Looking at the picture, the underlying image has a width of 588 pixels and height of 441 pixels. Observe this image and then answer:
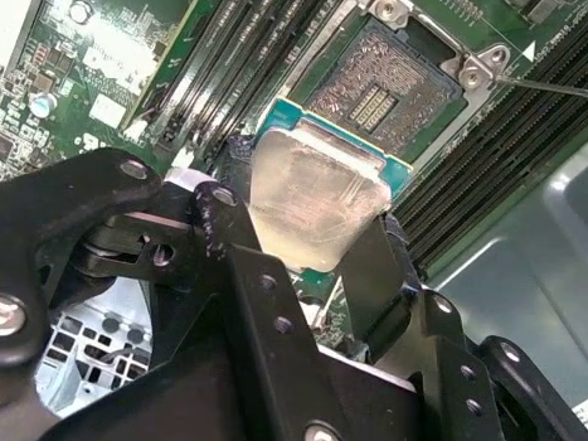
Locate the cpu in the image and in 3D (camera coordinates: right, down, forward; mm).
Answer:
(316,198), at (7, -6, 146)

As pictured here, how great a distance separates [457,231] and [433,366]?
173 mm

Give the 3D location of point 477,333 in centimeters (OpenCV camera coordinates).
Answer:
(8.5, 5.2, 23.2)

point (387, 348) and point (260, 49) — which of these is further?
point (260, 49)

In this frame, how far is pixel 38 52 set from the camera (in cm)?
20.4

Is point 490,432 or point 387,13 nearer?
point 490,432

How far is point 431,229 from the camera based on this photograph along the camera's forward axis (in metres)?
0.256

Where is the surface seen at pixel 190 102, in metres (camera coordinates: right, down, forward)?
(-0.044, -0.051, 0.215)

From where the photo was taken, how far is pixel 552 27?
0.204m

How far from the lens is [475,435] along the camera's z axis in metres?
0.079

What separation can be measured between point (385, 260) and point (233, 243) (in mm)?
57

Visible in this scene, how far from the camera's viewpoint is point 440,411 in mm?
82

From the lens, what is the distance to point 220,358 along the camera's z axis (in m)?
0.075

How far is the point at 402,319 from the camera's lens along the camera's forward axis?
0.120 metres

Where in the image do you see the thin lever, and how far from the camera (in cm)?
(578,91), 21.4 cm

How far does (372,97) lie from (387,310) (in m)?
0.116

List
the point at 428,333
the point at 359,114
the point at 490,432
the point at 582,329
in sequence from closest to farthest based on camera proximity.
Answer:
the point at 490,432 < the point at 428,333 < the point at 582,329 < the point at 359,114

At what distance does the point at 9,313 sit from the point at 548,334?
200mm

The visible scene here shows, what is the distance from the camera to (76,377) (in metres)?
0.220
